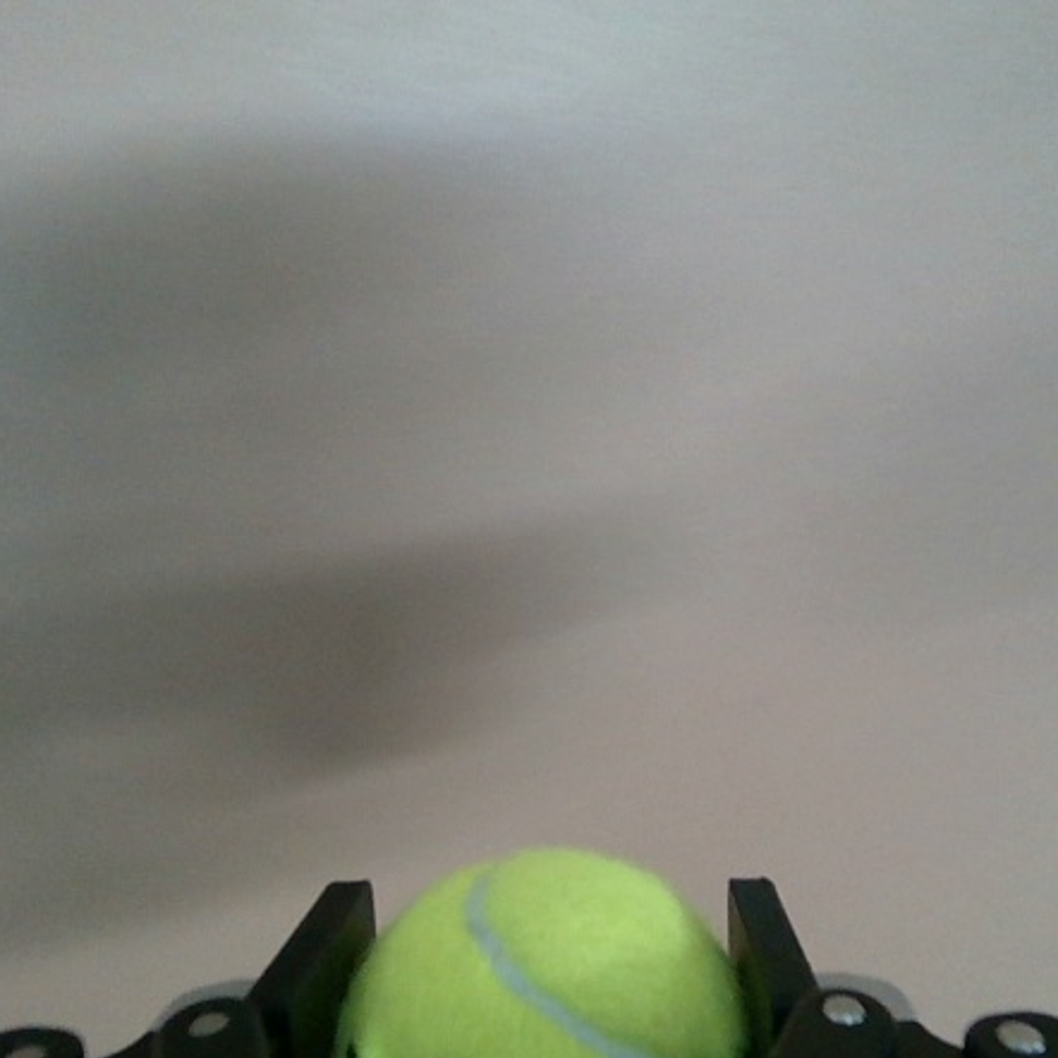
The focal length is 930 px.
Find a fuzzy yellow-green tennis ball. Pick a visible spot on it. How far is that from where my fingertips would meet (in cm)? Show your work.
Where the fingertips would meet: at (550, 915), depth ≈ 16.4 cm
Fuzzy yellow-green tennis ball: at (549, 1004), depth ≈ 11.7 cm
Ahead = object depth − fingertip depth = 11.7 − 16.4 = -4.7 cm
Right of the fingertips ≈ 0.3 cm
Down from the fingertips ≈ -0.6 cm
Straight-line distance = √(ahead² + right² + down²) = √((-4.7)² + 0.3² + (-0.6)²) = 4.7 cm
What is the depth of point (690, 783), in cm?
34.7
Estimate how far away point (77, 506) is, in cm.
26.0
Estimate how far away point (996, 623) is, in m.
0.342
